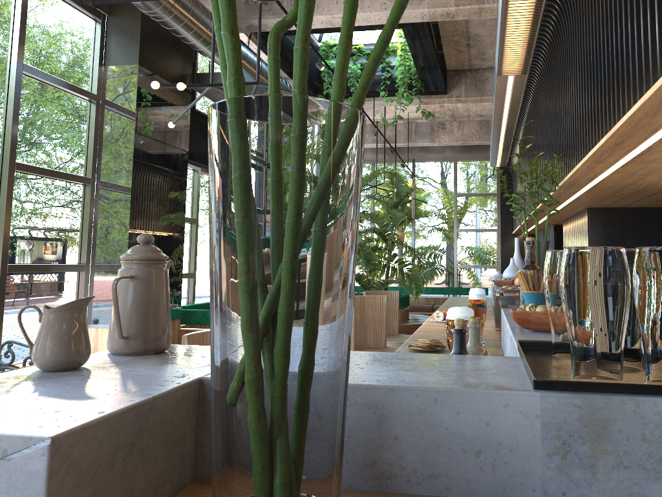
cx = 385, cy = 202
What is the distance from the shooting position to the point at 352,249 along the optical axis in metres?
0.70

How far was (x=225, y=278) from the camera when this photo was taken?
654 mm

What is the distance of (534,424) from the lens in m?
0.81

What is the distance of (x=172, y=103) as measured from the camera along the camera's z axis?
6.20 metres

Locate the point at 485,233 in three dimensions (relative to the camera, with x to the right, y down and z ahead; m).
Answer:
(2.27, 0.70, 12.99)

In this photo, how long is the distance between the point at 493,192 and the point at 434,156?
5.18 feet

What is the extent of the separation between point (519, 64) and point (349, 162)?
2199mm

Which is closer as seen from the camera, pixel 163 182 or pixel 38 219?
pixel 38 219

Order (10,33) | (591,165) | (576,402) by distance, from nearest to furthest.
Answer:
(576,402) < (591,165) < (10,33)

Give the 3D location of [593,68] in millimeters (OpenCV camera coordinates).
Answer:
(1270, -820, 3508)

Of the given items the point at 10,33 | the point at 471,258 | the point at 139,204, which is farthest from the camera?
the point at 471,258

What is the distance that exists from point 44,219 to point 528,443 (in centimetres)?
522

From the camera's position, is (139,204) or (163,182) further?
(163,182)

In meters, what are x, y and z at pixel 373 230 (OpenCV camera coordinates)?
(-0.19, 0.45, 9.32)

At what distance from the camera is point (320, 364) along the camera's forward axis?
65 centimetres

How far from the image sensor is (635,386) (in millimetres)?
808

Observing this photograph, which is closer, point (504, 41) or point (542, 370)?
point (542, 370)

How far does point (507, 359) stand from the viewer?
1.09 m

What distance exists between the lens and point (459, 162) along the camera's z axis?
13255 mm

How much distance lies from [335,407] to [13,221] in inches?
194

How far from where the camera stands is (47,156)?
16.4ft

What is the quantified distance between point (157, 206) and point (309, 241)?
5711 millimetres

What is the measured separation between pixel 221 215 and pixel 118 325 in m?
0.54
